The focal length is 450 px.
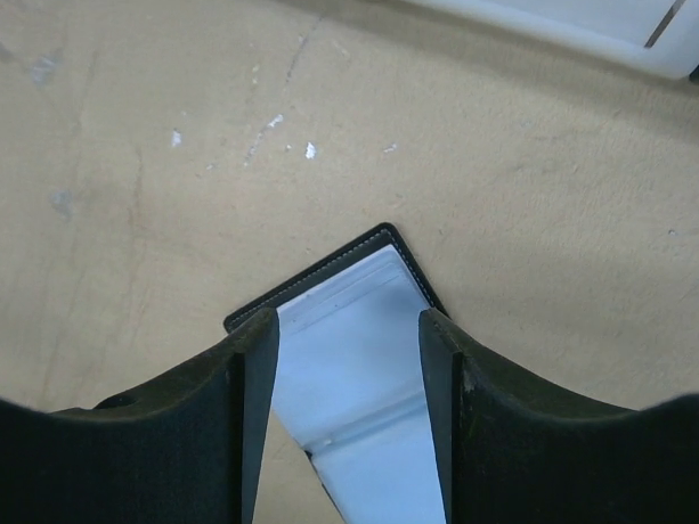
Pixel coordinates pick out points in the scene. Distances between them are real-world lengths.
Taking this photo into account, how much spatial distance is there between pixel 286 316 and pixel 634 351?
0.507ft

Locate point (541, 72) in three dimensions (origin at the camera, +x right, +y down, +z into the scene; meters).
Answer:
(0.075, -0.075, 0.175)

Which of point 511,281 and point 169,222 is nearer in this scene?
point 511,281

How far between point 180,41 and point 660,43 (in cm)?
19.5

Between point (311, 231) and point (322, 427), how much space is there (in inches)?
3.94

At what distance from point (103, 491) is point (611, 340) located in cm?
19.5

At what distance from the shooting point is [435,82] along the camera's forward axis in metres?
0.187

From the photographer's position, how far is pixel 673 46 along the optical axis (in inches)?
5.23

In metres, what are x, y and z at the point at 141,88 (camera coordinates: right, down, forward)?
(-0.103, -0.087, 0.223)

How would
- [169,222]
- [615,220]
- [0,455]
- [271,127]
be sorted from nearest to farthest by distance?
[0,455] → [615,220] → [271,127] → [169,222]

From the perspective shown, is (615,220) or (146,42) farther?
(146,42)

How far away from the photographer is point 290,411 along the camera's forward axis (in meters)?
0.229

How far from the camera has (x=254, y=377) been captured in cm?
11.2

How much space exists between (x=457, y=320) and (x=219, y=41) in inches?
6.66

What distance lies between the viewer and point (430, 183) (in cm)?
19.5

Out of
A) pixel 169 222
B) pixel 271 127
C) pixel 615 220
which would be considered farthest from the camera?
pixel 169 222

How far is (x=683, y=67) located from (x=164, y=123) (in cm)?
21.5

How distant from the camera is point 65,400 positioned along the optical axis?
0.280 m

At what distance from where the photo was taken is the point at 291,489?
0.246 m

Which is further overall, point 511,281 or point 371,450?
point 371,450

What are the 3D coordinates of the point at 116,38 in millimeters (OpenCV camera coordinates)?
(-115, -111, 222)

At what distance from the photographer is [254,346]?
0.369ft

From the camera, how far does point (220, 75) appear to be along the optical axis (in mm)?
211
